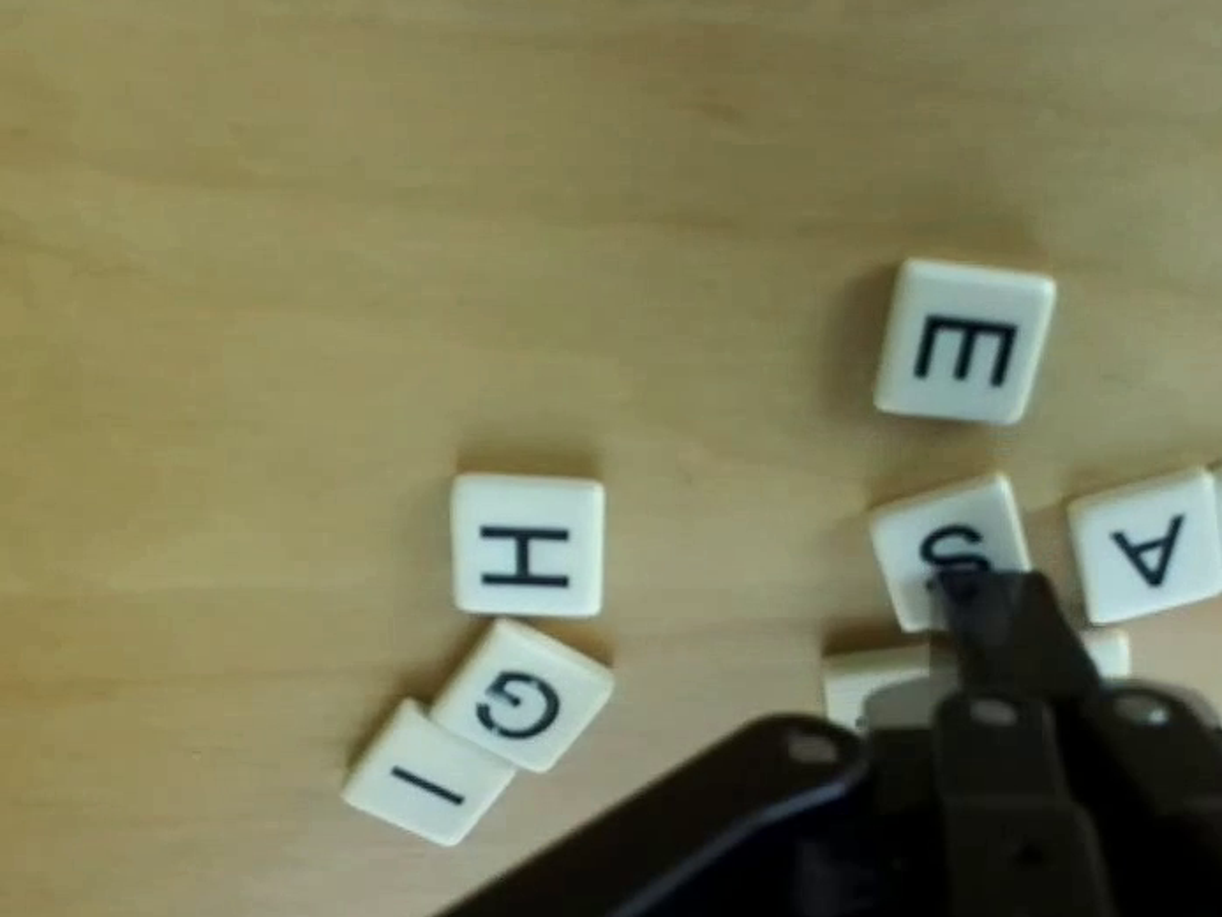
Side to side, the width of the white tile at (967, 325) is about 19 millimeters.
The picture puts the white tile at (967, 325) at a depth of 153 millimeters.
